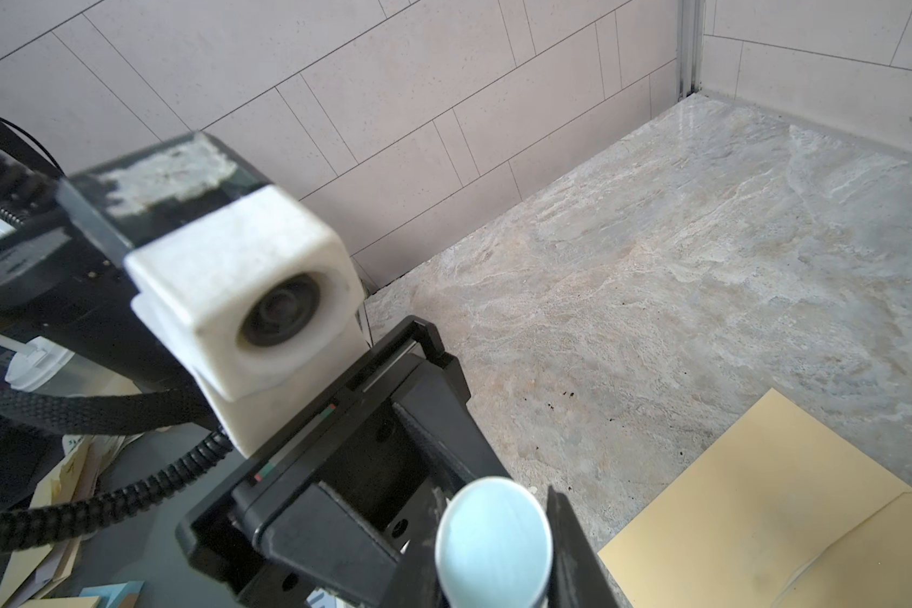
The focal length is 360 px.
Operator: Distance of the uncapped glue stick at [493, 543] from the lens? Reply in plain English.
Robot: Measured from the camera, the uncapped glue stick at [493, 543] is 71 mm away.
